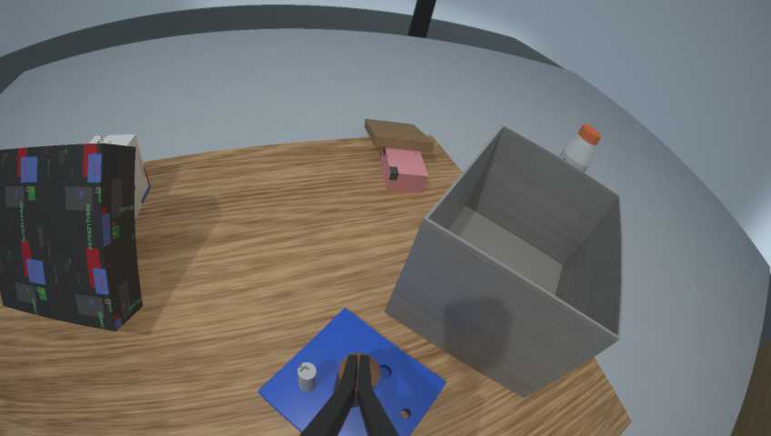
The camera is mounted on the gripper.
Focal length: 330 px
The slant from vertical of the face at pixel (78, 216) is 38 deg.
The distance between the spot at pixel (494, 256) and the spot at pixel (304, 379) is 22 cm.
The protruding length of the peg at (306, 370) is 3 cm.
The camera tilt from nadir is 46 deg.
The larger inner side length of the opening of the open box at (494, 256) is 16 cm.
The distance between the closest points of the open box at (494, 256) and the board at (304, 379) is 2 cm.
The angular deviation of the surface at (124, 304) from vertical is 0 deg.
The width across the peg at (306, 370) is 1 cm.
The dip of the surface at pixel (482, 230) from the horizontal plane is 0 deg.
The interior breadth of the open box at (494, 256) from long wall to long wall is 13 cm.
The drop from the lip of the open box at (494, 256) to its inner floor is 11 cm.
